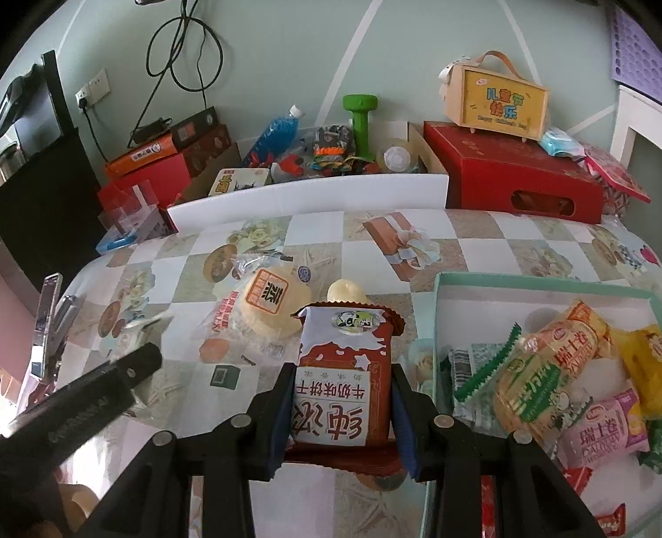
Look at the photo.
- Estimate how far pixel (527,208) lies from pixel (430,310) in the physical scene.
- 0.302 metres.
- pixel (513,317) further than 0.09 metres from cam
Answer yes or no.
- Yes.
- For this image, is pixel (387,164) less than 0.5 metres away from the camera? Answer yes or no.
- Yes.
- between pixel (427,465) and pixel (464,179) which is further from camera
- Pixel (464,179).
